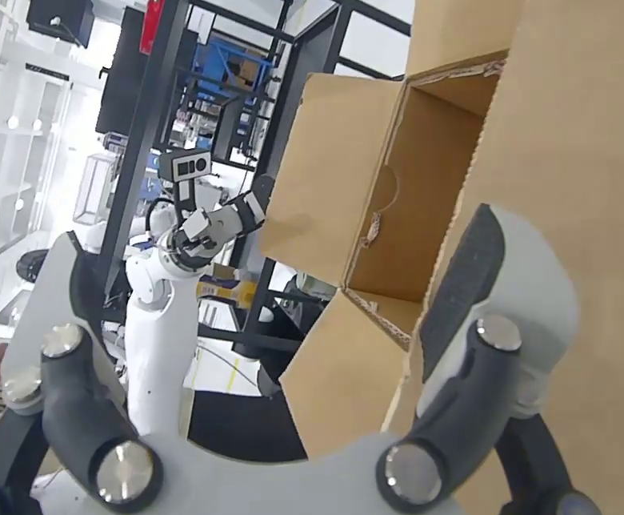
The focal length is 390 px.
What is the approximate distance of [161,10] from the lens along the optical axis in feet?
2.261

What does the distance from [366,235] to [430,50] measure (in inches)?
7.51

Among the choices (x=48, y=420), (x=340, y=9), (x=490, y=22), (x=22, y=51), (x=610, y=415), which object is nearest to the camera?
(x=48, y=420)

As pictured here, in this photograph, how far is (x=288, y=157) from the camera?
1.501ft

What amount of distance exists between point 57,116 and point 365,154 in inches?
215.72

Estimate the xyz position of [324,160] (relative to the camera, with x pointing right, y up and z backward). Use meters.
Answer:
(0.013, 0.104, -0.433)

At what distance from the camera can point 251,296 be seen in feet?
2.910

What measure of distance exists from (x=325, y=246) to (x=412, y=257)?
0.094m

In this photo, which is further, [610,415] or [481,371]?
[610,415]

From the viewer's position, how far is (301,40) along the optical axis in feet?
3.205

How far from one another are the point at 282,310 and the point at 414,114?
1270 mm

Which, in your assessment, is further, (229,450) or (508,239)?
(229,450)

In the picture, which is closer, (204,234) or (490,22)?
(490,22)

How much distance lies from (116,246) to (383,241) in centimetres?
57.6

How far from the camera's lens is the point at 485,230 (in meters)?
0.094

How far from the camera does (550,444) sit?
0.281ft

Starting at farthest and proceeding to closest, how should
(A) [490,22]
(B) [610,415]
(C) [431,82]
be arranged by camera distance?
(C) [431,82]
(A) [490,22]
(B) [610,415]

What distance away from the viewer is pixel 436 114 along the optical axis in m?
0.394

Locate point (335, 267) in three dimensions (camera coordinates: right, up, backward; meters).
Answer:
(0.023, -0.014, -0.429)

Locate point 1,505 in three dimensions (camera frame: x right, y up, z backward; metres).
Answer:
(-0.051, -0.041, -0.065)

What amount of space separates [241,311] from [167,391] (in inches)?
17.09

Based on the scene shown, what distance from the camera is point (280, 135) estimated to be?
3.313 feet

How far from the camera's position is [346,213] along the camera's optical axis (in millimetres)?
421
